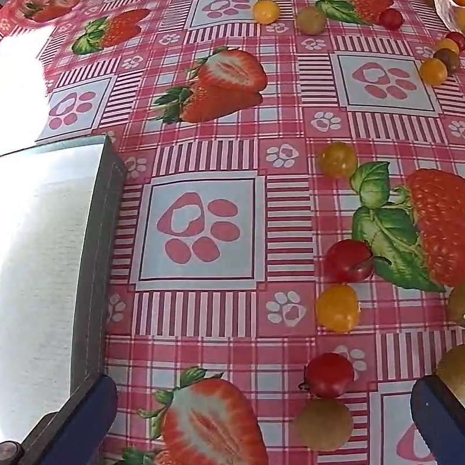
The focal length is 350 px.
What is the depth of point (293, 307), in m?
0.176
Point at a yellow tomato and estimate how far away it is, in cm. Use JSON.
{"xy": [337, 308], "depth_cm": 15.8}
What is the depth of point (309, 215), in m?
0.192
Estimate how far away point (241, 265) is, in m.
0.186
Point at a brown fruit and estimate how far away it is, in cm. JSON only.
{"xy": [323, 425], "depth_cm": 14.3}
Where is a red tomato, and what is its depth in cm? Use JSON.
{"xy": [328, 374], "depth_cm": 14.8}
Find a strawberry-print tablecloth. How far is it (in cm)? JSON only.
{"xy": [200, 226], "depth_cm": 19.4}
